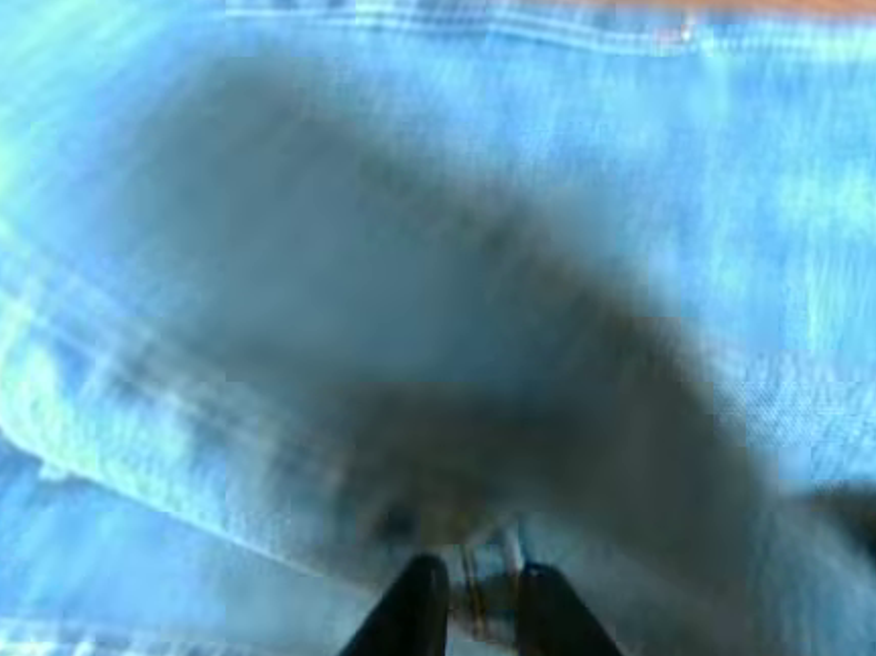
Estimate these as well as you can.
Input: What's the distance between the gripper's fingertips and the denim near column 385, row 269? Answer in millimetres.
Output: 75 millimetres, roughly.
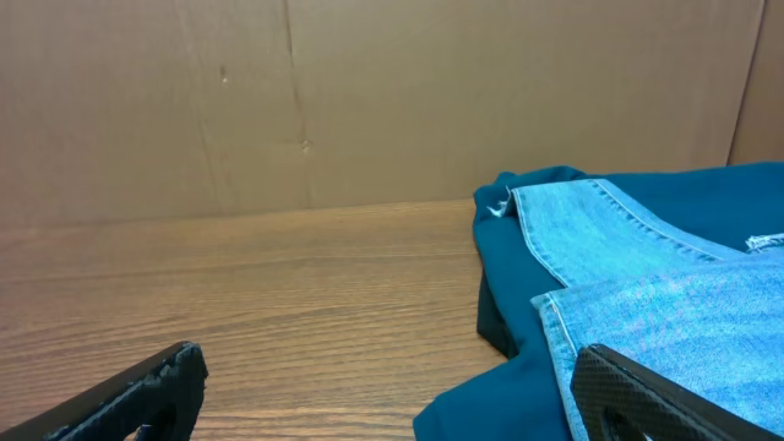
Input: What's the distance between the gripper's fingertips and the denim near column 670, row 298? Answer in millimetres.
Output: 275 millimetres, roughly.
